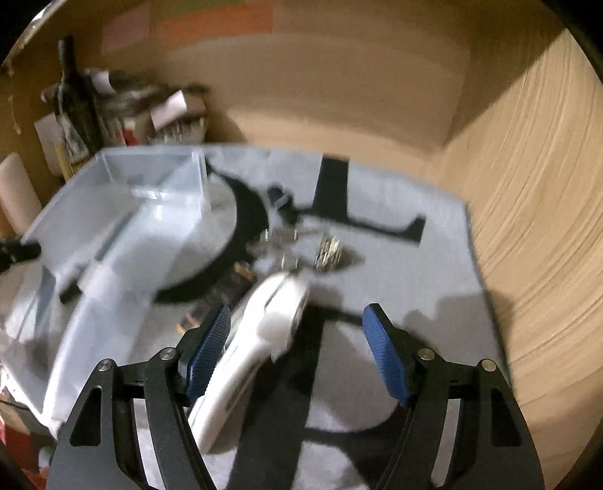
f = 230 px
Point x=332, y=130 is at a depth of 36.0 centimetres.
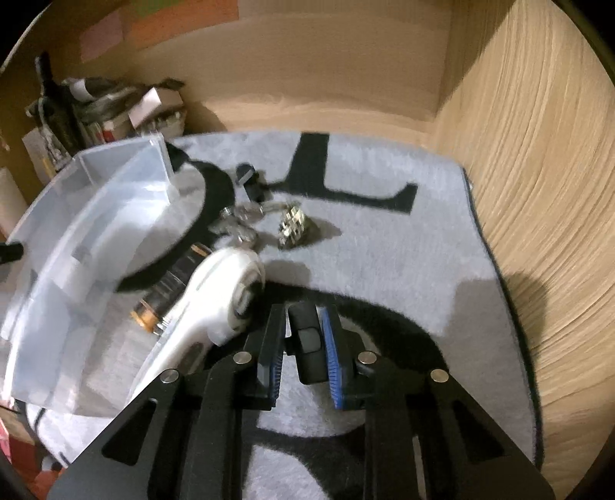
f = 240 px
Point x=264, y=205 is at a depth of 22.1 centimetres.
